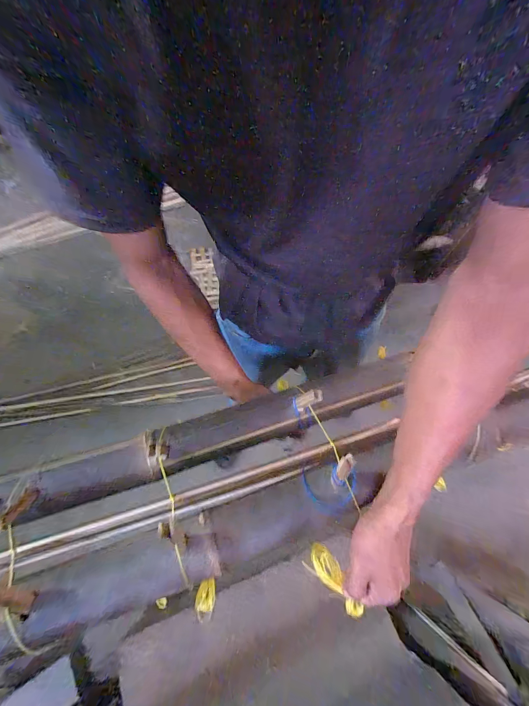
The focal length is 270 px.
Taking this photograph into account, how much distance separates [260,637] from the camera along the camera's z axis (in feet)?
2.589

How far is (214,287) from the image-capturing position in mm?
411

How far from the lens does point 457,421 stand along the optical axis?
230 mm

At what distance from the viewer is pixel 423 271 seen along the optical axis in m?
0.257

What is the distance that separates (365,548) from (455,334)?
0.232 m

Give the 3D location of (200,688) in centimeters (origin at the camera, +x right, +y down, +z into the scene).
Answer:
(-17.2, 89.5, 72.5)

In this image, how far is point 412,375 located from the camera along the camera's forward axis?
0.274 metres

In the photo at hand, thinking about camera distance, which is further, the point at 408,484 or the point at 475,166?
the point at 408,484

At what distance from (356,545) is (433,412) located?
0.170 m

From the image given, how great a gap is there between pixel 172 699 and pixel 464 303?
113.3 centimetres

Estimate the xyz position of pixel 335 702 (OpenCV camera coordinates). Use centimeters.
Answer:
(17.3, 84.5, 65.9)

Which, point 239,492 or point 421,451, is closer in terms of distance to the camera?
point 421,451

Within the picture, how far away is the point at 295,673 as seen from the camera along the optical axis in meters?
0.718

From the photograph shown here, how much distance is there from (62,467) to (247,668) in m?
0.875

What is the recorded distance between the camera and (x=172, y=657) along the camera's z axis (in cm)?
75.7

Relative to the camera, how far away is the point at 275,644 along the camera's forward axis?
77.3 cm

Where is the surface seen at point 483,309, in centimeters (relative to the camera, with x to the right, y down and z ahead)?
(17.4, -3.5, 21.5)

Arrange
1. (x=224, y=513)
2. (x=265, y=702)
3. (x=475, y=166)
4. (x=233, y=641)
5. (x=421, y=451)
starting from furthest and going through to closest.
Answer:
(x=233, y=641) > (x=265, y=702) > (x=224, y=513) > (x=421, y=451) > (x=475, y=166)

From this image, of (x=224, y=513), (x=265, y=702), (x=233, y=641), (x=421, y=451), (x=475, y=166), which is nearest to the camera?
(x=475, y=166)

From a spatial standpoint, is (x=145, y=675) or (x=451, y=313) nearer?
(x=451, y=313)

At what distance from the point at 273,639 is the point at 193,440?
83.7cm

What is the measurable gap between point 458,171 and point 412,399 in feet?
0.656

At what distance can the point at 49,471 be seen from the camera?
0.301 meters
